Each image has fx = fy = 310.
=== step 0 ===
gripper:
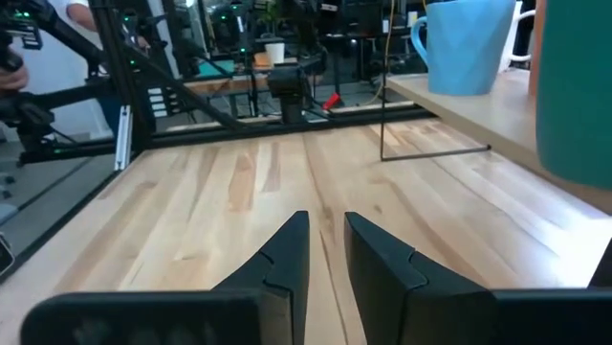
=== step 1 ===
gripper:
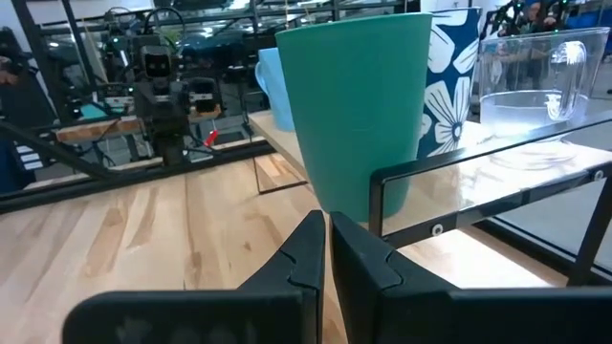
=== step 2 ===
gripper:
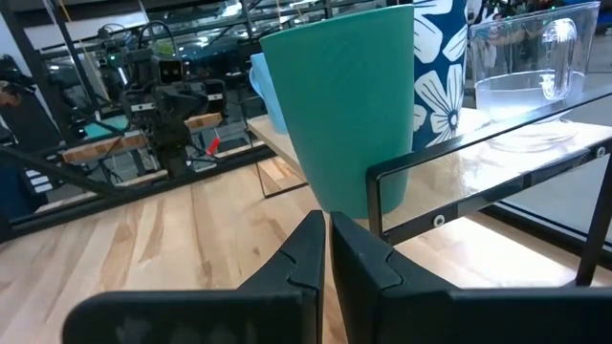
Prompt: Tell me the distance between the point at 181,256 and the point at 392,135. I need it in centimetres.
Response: 38.9 cm

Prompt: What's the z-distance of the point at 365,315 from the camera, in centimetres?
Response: 7.2 cm

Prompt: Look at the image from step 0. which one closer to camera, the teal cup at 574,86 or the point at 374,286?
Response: the point at 374,286

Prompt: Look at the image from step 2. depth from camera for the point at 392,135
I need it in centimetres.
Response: 15.3 cm

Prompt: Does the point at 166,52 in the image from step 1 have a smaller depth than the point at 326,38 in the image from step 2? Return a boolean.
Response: false

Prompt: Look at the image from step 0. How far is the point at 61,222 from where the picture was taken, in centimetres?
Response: 44.8 cm

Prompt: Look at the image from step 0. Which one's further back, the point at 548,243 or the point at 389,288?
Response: the point at 548,243

